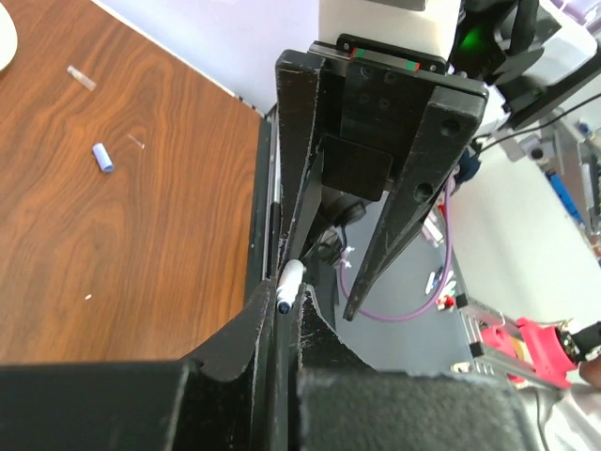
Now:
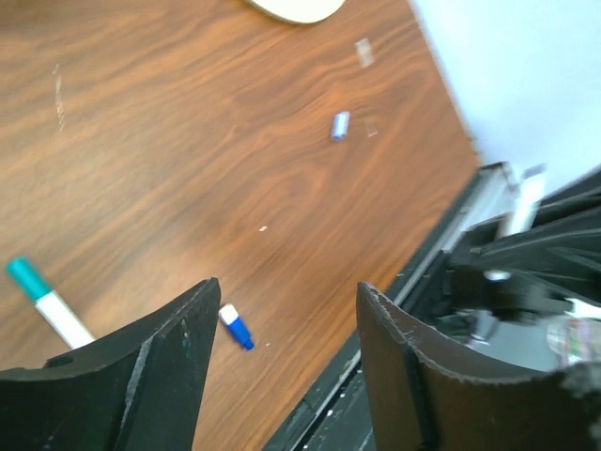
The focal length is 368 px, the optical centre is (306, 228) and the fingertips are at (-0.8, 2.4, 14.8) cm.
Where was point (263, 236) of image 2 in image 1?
[94, 302]
